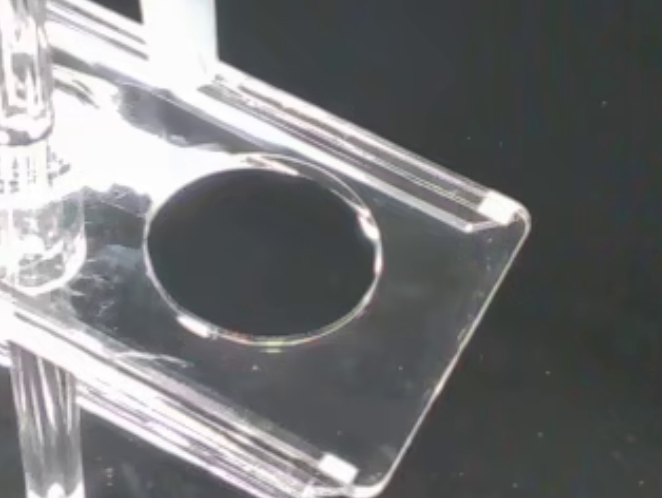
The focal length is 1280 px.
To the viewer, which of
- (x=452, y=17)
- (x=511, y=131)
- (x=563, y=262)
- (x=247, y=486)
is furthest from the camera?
(x=452, y=17)

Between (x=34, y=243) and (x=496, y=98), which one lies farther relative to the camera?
(x=496, y=98)

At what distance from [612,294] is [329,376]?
26.8 centimetres

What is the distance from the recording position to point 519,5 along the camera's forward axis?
572mm

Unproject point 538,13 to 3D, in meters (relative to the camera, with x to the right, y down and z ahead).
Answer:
(0.092, -0.104, 0.569)

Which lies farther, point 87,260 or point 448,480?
point 448,480

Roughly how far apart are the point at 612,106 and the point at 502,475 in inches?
7.32

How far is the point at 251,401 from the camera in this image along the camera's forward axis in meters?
0.223

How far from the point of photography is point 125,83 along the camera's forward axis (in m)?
0.264

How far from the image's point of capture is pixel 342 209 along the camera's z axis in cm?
25.1

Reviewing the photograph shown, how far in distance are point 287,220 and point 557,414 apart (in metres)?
0.218

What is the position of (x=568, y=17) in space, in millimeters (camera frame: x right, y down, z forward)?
(105, -102, 569)

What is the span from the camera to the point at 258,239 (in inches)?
9.61

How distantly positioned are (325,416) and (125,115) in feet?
0.259

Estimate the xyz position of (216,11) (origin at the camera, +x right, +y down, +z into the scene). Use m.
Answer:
(-0.049, -0.102, 0.549)

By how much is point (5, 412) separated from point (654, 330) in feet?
0.748

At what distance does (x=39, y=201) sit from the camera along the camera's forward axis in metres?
0.244

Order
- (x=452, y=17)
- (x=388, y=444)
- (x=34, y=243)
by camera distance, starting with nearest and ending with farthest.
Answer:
(x=388, y=444), (x=34, y=243), (x=452, y=17)

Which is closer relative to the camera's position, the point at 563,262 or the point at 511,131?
the point at 563,262

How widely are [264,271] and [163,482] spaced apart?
0.183 m

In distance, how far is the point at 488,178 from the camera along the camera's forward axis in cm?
50.4

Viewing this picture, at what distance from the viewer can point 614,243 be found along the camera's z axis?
489 mm

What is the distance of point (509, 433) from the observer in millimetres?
432
